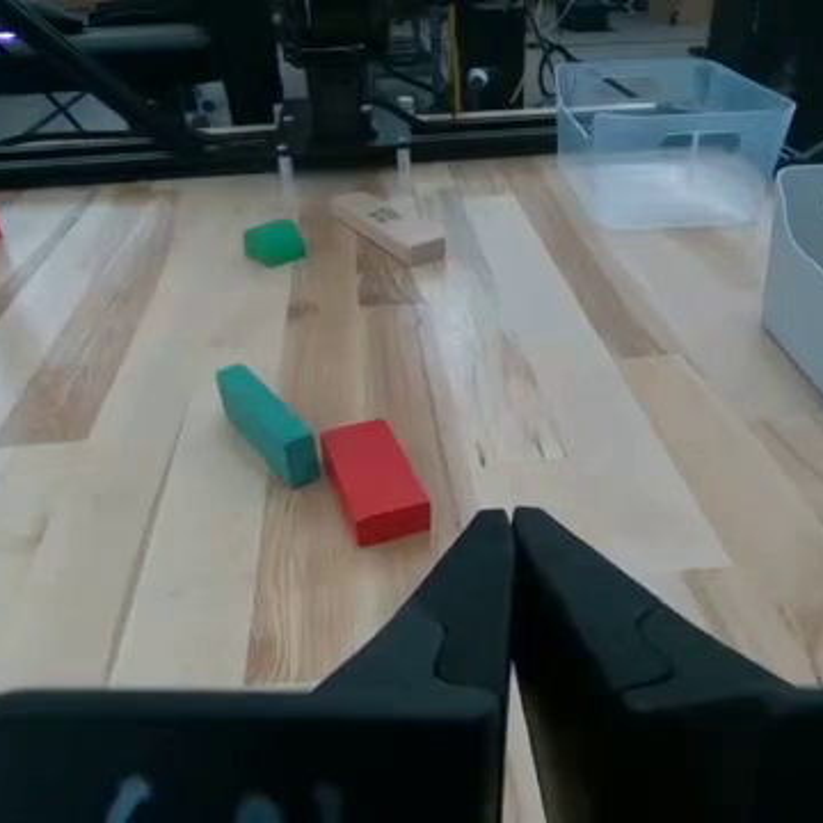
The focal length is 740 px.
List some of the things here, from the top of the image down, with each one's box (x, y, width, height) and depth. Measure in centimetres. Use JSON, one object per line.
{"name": "clear plastic bin", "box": [556, 57, 237, 172], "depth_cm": 50.2}
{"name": "natural wooden block", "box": [331, 192, 115, 73], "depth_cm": 51.1}
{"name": "green block", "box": [245, 219, 61, 48], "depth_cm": 50.9}
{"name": "green block", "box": [217, 363, 103, 124], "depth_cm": 30.7}
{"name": "red rectangular block", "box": [322, 421, 110, 125], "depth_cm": 28.9}

